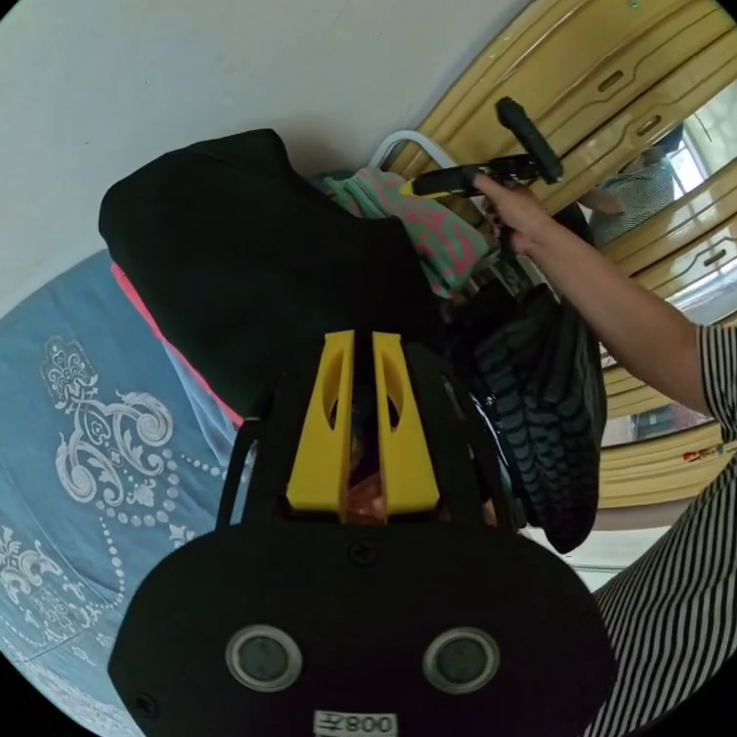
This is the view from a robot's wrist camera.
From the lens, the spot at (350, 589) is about 4.4cm away.
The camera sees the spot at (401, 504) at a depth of 6.6cm.
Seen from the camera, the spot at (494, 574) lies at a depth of 4.5cm.
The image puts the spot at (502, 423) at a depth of 29.7cm.
